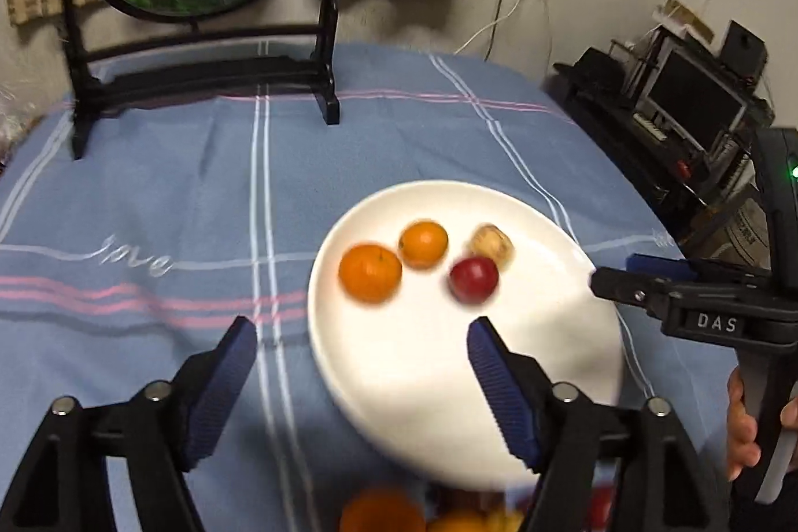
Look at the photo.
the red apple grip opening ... 3.9cm
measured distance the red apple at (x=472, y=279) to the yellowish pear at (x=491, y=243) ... 4.3cm
